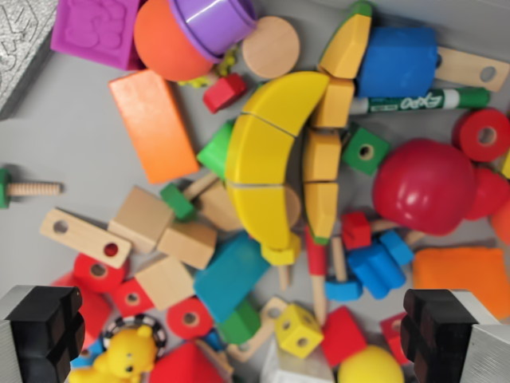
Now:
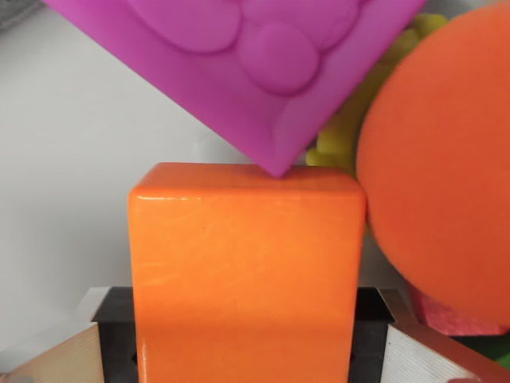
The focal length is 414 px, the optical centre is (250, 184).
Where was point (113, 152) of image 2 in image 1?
[94, 99]
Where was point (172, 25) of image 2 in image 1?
[82, 43]
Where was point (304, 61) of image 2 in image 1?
[115, 38]
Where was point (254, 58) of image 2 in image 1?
[104, 42]
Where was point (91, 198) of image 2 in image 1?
[94, 119]
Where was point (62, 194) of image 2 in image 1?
[84, 122]
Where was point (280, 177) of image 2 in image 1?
[126, 70]
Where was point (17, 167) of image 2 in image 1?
[65, 118]
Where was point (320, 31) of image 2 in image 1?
[116, 29]
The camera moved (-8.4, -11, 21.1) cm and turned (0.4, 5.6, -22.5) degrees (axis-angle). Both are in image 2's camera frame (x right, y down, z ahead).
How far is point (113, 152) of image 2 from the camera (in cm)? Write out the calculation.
Match in image 1: (94, 99)
Lens distortion: small
Without the rotation = (94, 99) rotated by (-0.4, -5.6, 22.5) degrees = (94, 36)
Shift in y = 36 - 152 = -116 px
Pixels from centre = 36 - 184 = -148 px
Depth = (focal length * move down - pixels from centre * move ahead) / shift = (414 * (-11) - (-148) * 21.1) / (-116) = (-4554 - (-3122.8)) / (-116) = -1431.2 / (-116) = 12.3 cm
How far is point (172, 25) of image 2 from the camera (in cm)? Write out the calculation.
Match in image 1: (82, 43)
Lens distortion: small
Without the rotation = (82, 43) rotated by (-0.4, -5.6, 22.5) degrees = (105, -23)
Shift in x = 105 - 172 = -67 px
Pixels from centre = 105 - 250 = -145 px
Depth = (focal length * move right - pixels from centre * move ahead) / shift = (414 * (-8.4) - (-145) * 21.1) / (-67) = (-3477.6 - (-3059.5)) / (-67) = -418.1 / (-67) = 6.2 cm
